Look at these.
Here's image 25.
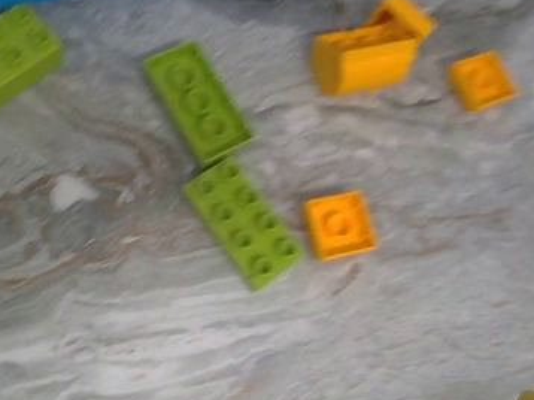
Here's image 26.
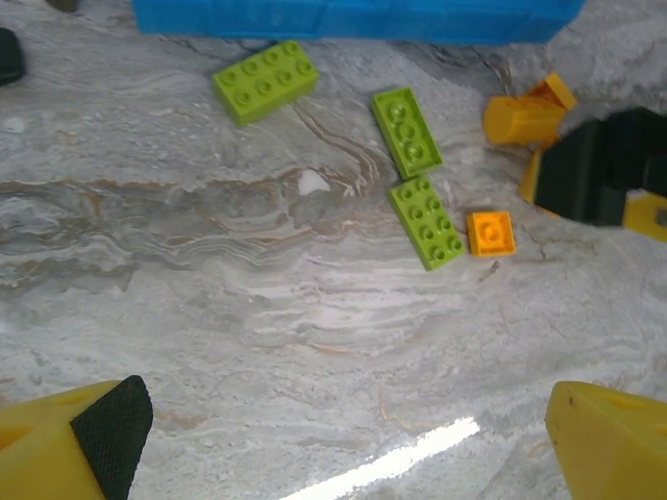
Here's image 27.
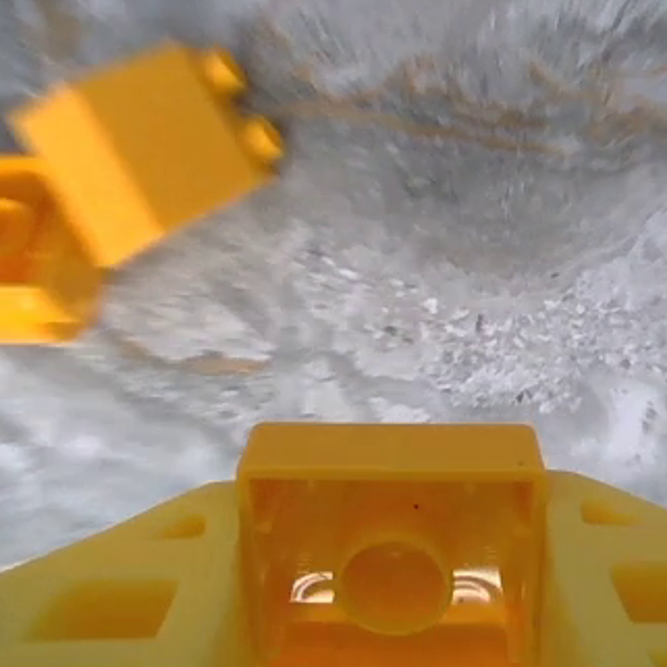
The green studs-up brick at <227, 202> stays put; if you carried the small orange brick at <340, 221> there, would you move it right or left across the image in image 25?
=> Left.
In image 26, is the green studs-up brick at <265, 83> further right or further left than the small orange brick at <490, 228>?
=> Left.
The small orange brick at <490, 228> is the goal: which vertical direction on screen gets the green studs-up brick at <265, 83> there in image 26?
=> Down.
